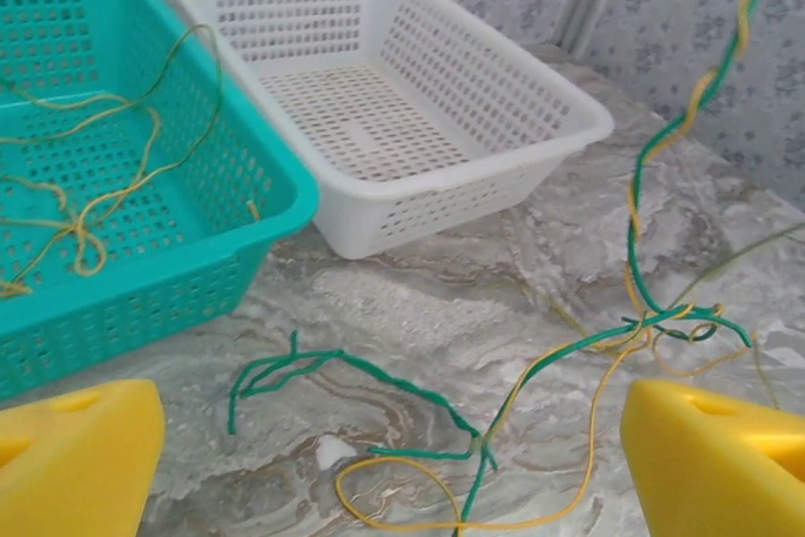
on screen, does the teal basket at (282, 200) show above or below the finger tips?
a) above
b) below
a
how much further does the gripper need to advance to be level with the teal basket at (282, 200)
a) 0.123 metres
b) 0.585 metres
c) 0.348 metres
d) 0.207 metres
d
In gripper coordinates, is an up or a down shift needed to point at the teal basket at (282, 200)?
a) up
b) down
b
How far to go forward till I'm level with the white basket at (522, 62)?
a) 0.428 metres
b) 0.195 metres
a
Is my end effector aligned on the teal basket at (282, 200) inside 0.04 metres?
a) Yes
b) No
b
